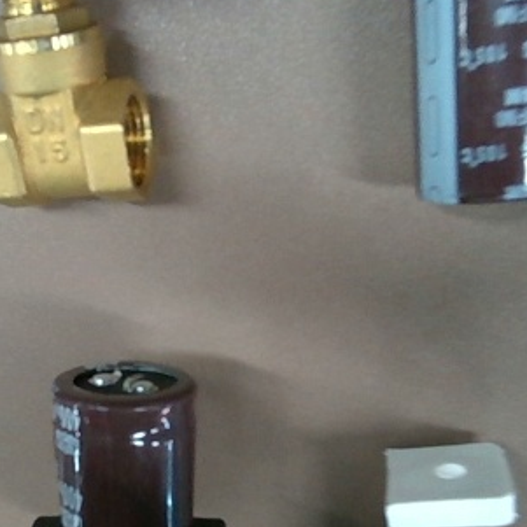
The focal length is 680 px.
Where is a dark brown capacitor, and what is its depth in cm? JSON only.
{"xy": [123, 417], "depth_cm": 12.7}
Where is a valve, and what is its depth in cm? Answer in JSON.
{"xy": [65, 132], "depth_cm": 13.8}
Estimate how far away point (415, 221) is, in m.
0.151
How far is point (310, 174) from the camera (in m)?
0.153
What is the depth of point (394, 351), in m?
0.161
